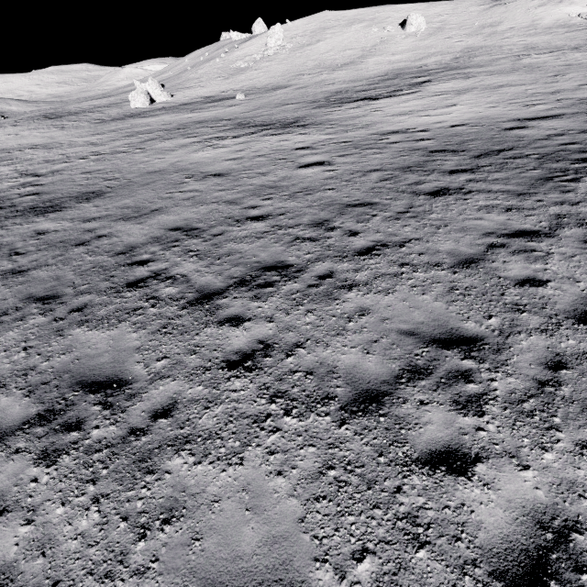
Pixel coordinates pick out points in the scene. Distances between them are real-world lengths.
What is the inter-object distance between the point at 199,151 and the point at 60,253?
1166cm

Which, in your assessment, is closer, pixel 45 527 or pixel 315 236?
pixel 45 527

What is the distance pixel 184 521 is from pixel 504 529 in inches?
133

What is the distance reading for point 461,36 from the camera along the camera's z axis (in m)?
42.5

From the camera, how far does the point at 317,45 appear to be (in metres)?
49.9

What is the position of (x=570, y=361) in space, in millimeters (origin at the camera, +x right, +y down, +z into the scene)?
(4021, 990, 4254)

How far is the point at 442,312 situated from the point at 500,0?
75735 mm

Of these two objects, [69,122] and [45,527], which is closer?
[45,527]

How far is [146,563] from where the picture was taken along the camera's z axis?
3072 millimetres

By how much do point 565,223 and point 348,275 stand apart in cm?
552

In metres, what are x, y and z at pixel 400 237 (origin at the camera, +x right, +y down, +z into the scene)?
(2.75, -1.45, 7.55)

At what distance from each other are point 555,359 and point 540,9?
216ft

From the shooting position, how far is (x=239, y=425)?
163 inches

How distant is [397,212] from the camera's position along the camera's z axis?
28.4ft

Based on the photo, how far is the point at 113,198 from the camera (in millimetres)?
13242

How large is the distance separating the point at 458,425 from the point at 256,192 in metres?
10.3

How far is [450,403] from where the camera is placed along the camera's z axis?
13.1 feet

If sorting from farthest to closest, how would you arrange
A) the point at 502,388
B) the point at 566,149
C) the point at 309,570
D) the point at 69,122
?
the point at 69,122 > the point at 566,149 > the point at 502,388 > the point at 309,570

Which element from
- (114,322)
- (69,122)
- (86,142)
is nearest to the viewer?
(114,322)

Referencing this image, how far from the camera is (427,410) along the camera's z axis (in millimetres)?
3961

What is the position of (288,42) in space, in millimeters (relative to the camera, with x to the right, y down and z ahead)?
(-919, -45699, 53469)

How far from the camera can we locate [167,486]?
11.9 feet
